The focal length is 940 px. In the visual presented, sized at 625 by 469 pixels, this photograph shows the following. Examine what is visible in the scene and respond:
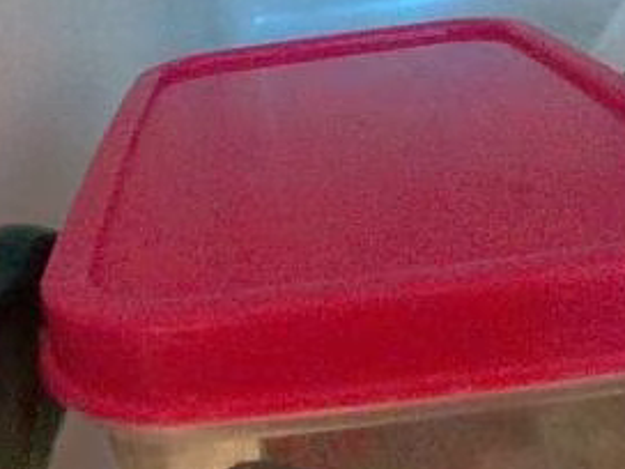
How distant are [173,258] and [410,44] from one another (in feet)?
0.222

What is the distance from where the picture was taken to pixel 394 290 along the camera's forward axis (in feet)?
0.208

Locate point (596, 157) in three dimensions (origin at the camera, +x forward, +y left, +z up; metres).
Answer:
(0.089, -0.027, 0.007)

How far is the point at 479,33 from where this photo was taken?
0.129 metres

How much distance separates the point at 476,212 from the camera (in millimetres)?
79

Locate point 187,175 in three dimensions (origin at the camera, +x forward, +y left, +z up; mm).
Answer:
(93, 13, 6)

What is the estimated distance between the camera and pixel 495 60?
121 millimetres

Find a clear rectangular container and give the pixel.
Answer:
[421,343]

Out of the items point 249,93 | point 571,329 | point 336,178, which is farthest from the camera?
point 249,93

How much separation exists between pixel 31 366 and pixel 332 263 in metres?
0.030

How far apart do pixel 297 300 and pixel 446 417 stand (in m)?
0.014

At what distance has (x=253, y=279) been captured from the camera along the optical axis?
70mm

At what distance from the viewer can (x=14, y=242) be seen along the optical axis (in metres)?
0.082

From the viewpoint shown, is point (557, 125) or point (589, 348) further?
point (557, 125)

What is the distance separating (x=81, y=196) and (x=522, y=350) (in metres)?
0.046

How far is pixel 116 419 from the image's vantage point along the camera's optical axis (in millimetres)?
69

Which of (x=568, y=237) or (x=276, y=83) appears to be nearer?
(x=568, y=237)

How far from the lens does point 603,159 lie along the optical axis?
0.088m
